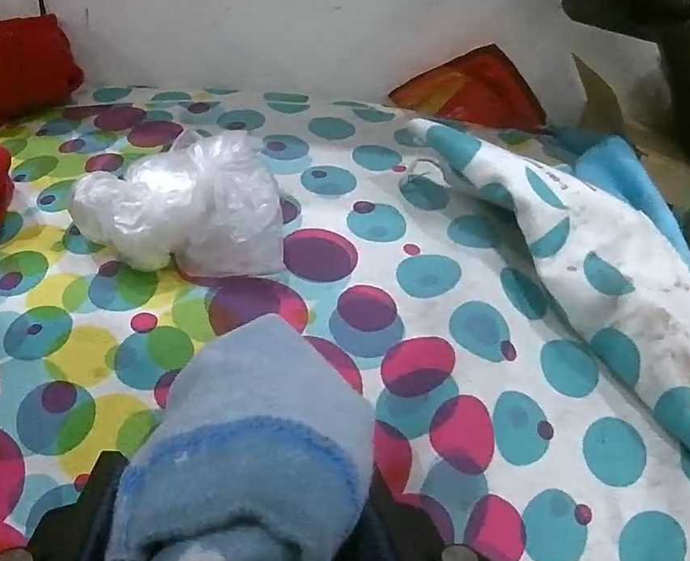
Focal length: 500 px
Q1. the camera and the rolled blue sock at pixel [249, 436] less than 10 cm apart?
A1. yes

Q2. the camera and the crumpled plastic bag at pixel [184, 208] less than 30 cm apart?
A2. yes

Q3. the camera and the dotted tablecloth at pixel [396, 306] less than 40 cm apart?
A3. yes

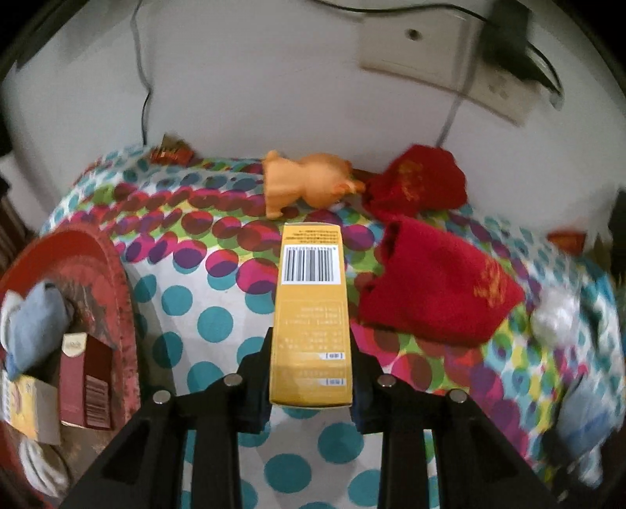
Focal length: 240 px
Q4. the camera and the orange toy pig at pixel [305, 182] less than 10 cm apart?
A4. no

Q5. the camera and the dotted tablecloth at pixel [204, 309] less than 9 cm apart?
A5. no

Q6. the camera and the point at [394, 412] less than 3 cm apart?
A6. no

